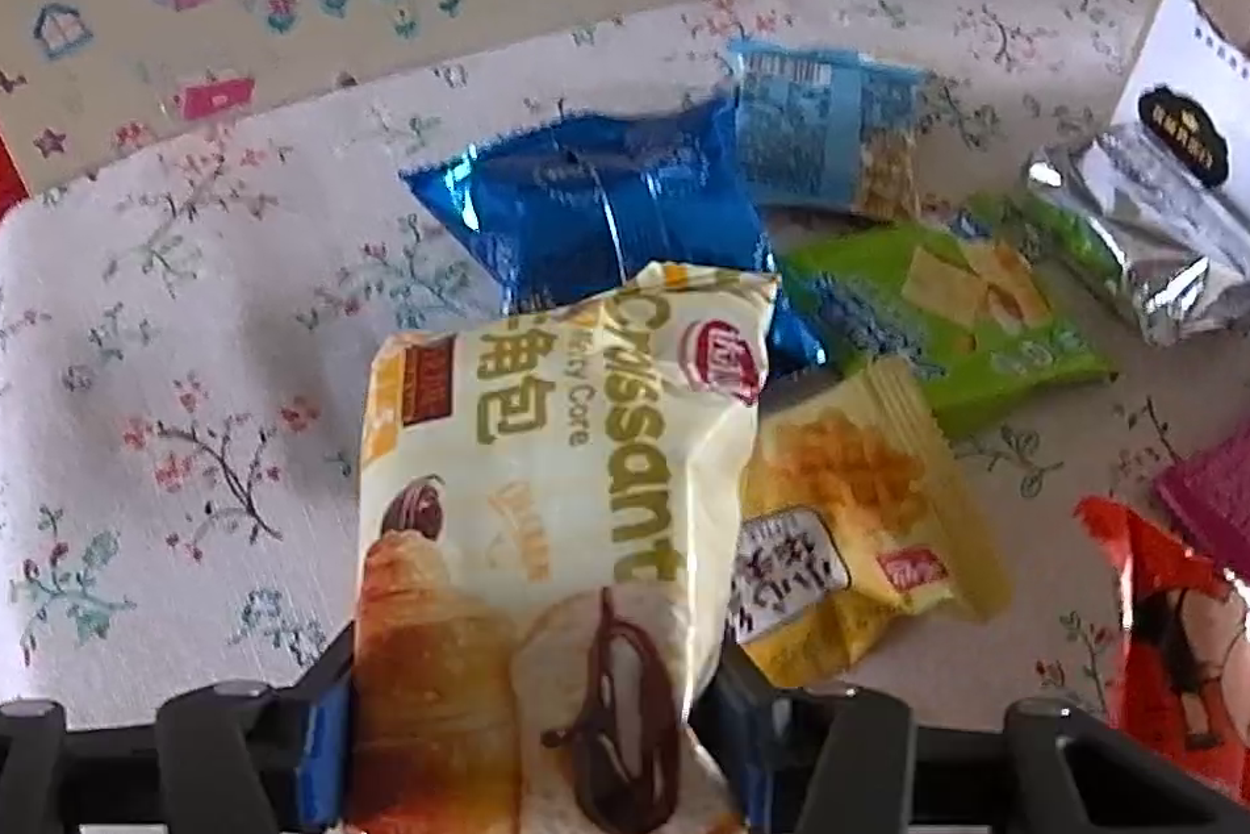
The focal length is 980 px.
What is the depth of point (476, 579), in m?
0.120
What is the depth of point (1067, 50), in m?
0.336
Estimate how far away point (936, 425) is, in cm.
20.7
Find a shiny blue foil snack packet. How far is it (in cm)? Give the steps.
Pixel: (561, 208)
Endpoints: (445, 228), (744, 183)
Span in the image = √((744 − 445)² + (228 − 183)²) = 302 px
Actual span ≈ 6.8 cm
Depth = focal length × actual span ÷ span in the image = 980 × 6.8 ÷ 302 = 22.1 cm
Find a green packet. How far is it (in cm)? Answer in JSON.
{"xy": [948, 297], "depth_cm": 23.7}
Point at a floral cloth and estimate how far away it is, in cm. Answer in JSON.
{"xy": [159, 345], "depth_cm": 25.4}
